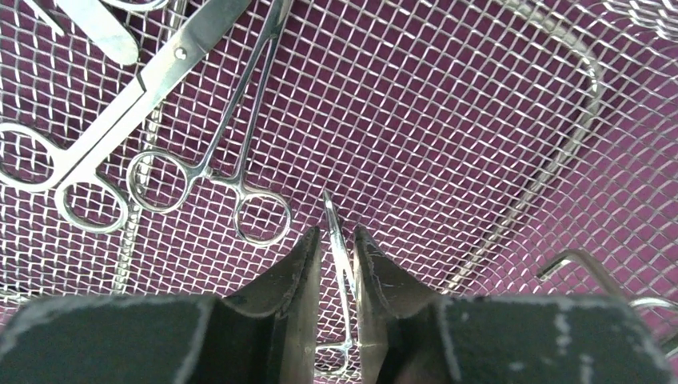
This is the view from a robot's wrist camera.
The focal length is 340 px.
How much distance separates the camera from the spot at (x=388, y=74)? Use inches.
4.7 in
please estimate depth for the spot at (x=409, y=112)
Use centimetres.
12.7 cm
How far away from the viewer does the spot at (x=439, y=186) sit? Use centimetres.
14.4 cm
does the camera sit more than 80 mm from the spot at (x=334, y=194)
Yes
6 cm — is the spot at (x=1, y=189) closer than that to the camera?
No
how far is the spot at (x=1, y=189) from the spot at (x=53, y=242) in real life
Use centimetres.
2.9 cm
